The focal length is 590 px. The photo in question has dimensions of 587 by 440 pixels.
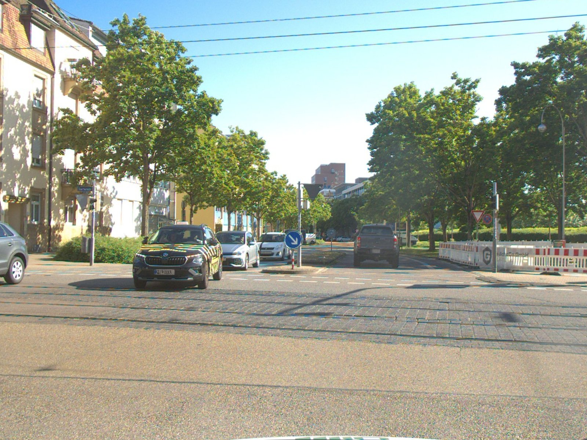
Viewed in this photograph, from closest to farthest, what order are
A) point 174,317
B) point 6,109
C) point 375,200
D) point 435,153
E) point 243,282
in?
1. point 174,317
2. point 243,282
3. point 6,109
4. point 435,153
5. point 375,200

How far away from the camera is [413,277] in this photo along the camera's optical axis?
19932mm

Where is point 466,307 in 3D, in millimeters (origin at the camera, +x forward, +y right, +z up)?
(11137, 3273, -1574)

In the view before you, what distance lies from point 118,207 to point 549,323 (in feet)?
144

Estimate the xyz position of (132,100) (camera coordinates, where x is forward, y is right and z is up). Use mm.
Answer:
(31558, -8509, 6039)

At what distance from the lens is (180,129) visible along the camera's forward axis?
34.4m

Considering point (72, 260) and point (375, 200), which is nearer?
point (72, 260)

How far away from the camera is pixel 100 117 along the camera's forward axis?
38.4 meters

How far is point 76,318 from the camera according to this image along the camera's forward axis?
9.44 meters

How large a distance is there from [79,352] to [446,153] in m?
40.1

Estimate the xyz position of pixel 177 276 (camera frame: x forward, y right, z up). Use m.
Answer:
(13.99, -2.73, -1.27)

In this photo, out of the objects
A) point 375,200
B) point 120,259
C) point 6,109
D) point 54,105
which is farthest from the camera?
point 375,200

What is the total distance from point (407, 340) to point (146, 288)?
8.44 meters

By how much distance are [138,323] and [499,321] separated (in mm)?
5569

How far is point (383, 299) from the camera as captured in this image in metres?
12.3

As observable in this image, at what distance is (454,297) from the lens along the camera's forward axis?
42.6ft

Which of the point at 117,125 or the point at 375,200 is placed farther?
the point at 375,200

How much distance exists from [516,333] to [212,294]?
22.9 ft

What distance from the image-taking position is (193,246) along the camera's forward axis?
14.6 m

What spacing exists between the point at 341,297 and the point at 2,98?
2841 cm

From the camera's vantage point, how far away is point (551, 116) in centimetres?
3671

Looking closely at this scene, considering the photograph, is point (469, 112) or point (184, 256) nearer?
point (184, 256)

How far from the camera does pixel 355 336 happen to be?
25.9ft
